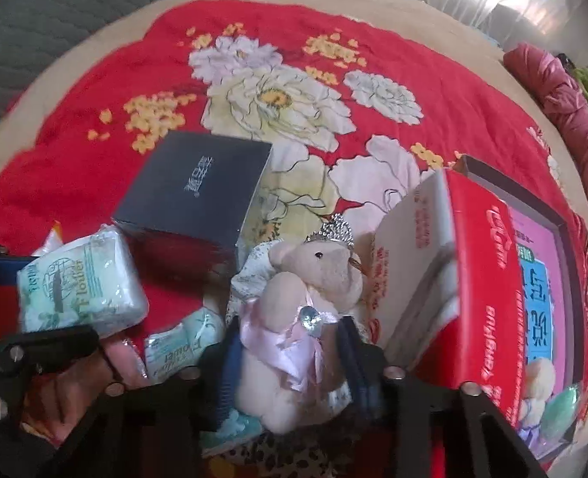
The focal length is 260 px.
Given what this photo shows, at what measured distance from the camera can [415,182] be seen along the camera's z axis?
8.72 inches

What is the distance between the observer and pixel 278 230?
193 millimetres

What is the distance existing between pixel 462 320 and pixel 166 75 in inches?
15.38

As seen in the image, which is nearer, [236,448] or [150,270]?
[236,448]

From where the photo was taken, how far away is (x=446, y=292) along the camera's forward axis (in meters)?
0.095

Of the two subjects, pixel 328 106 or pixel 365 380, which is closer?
pixel 365 380

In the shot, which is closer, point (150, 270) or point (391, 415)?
point (391, 415)

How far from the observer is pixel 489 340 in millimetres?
83

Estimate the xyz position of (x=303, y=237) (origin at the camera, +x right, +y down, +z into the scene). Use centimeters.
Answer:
(0.7, -0.1, 18.9)

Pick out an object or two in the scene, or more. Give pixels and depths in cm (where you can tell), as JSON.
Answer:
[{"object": "pink satin bow", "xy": [284, 338], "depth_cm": 10.4}, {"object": "leopard-print fabric", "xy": [296, 462], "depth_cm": 9.2}, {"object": "silver tiara", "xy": [334, 228]}, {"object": "cream teddy bear", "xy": [301, 313], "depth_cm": 11.0}, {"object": "red carton", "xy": [487, 288], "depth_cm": 9.4}]

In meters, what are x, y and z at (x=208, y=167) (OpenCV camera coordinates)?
(-0.048, -0.040, 0.137)

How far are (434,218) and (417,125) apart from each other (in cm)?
21.5

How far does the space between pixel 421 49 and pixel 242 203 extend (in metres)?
0.535

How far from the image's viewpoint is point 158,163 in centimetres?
13.6

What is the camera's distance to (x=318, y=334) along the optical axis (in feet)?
0.350

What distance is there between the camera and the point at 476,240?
104 millimetres

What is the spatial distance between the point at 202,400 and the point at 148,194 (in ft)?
0.352

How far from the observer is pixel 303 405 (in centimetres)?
9.7
